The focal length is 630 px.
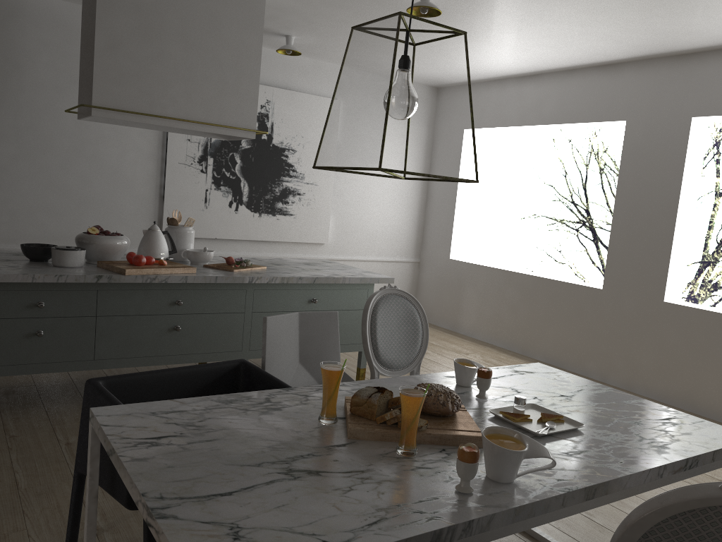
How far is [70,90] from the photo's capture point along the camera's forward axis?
4.52 metres

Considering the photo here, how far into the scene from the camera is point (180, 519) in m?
1.16

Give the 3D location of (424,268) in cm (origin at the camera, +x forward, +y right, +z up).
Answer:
(649, 66, 3)

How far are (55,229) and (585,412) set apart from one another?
401 centimetres

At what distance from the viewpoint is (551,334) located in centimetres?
514

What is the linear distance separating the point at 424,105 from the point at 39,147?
3537 millimetres

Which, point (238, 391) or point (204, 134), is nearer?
point (238, 391)

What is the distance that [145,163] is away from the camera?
4.88 metres

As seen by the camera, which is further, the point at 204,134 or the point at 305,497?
the point at 204,134

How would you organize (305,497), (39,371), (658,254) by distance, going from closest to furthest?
1. (305,497)
2. (39,371)
3. (658,254)

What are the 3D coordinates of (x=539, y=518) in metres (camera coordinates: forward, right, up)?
(1.39, 0.39, -0.55)

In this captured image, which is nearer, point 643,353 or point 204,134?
point 204,134

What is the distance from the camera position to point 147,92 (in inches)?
130

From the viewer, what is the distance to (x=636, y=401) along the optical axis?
2210 mm

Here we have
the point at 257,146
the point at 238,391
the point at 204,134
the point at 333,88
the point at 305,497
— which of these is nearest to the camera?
the point at 305,497

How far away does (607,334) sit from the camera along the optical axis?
4.71 meters

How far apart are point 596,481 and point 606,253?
402 cm

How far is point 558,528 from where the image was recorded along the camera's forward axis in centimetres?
244

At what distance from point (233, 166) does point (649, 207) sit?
325 centimetres

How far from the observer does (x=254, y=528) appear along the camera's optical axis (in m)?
1.15

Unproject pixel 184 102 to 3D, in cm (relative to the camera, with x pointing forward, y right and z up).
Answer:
(342, -97, 92)

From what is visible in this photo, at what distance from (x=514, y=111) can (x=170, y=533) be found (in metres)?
5.07

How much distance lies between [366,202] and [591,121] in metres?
2.19
